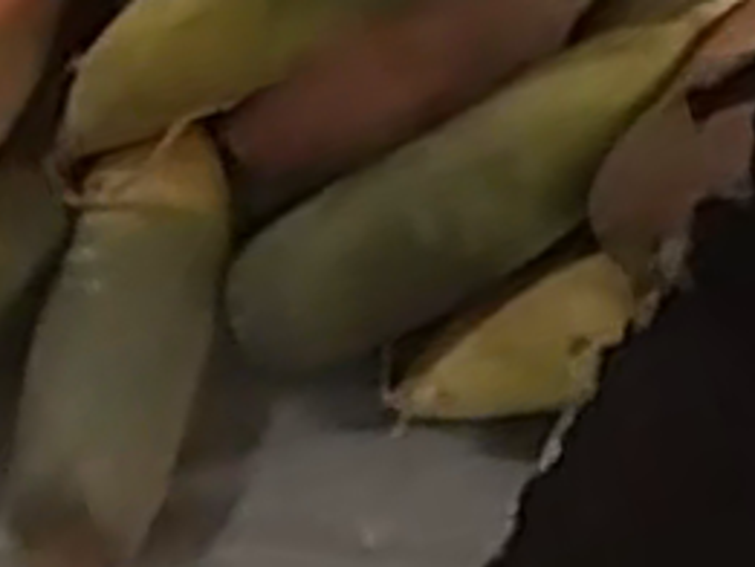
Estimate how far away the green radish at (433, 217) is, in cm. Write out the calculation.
Edges: (225, 296), (702, 24)
Real size ≈ 19.6 cm
Apparent size = √((702 - 225)² + (296 - 24)²) = 549 px
Focal length ≈ 2010 px
Distance from the camera = focal length × real size / apparent size = 2010 × 19.6 / 549 = 71.8 cm
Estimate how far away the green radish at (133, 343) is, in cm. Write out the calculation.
Edges: (186, 126), (69, 535)
Real size ≈ 15.0 cm
Apparent size = √((186 - 69)² + (535 - 126)²) = 425 px
Distance from the camera = focal length × real size / apparent size = 2010 × 15.0 / 425 = 70.9 cm
